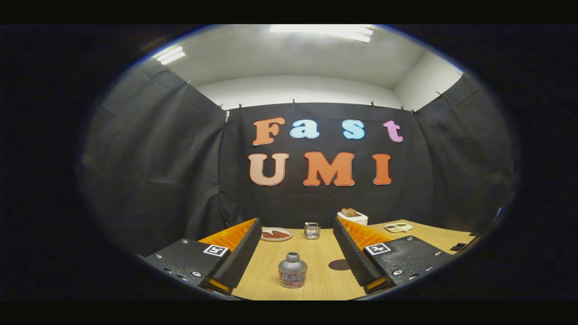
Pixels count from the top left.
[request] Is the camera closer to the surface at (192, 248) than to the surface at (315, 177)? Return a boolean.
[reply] True
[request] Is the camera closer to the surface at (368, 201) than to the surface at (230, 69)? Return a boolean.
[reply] True
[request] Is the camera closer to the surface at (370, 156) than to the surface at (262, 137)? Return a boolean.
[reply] True
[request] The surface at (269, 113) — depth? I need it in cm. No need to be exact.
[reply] 130 centimeters from the camera.
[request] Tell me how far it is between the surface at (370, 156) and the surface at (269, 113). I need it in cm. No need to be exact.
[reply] 100 centimeters or so.
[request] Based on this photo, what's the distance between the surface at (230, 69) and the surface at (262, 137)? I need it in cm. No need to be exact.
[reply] Around 178 centimeters, point to point.
